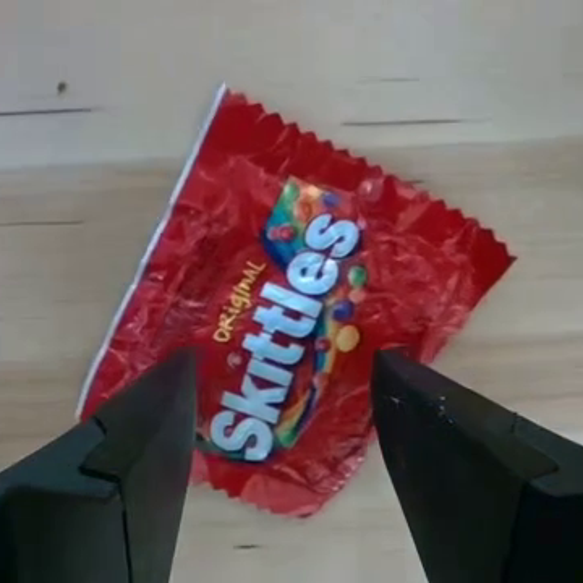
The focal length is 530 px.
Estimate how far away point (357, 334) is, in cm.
11.4
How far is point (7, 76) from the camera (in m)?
0.11
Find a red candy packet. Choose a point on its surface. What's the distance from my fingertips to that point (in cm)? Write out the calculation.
Where the fingertips would meet: at (300, 379), depth: about 10.9 cm
Red candy packet: at (284, 340), depth: about 11.4 cm
Ahead = object depth - fingertip depth = 11.4 - 10.9 = 0.5 cm
Right of the fingertips: about -0.3 cm
Down from the fingertips: about -0.8 cm
Total distance = sqrt(ahead^2 + right^2 + down^2) = sqrt(0.5^2 + (-0.3)^2 + (-0.8)^2) = 1.0 cm
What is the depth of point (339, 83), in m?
0.11
